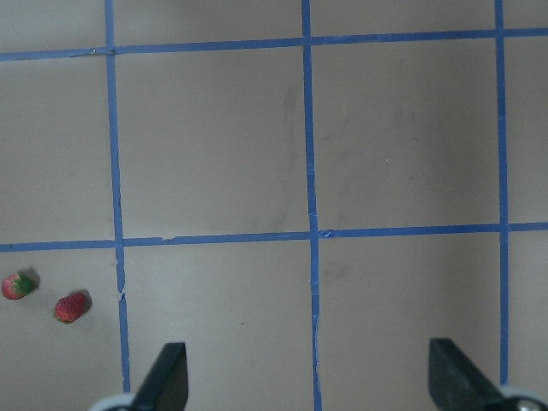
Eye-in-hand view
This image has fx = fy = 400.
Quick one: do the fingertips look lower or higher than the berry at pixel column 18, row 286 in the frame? Lower.
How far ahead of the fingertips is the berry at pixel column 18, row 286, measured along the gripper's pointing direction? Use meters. 0.304 m.
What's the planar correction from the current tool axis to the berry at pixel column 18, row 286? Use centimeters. Left 32.2 cm, down 7.0 cm.
